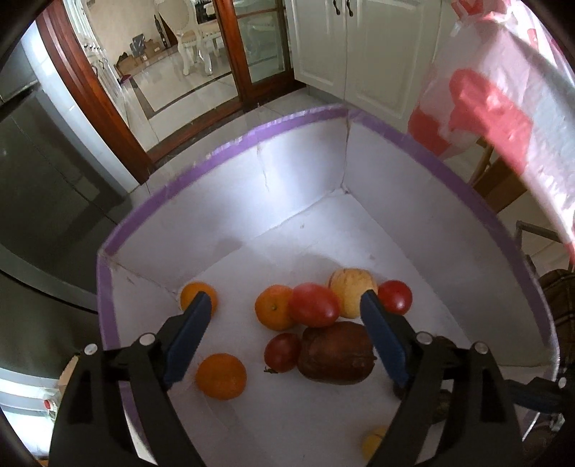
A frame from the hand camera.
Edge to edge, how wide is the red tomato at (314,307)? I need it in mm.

39 mm

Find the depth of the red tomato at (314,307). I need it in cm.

Roughly 15.2 cm from the viewpoint.

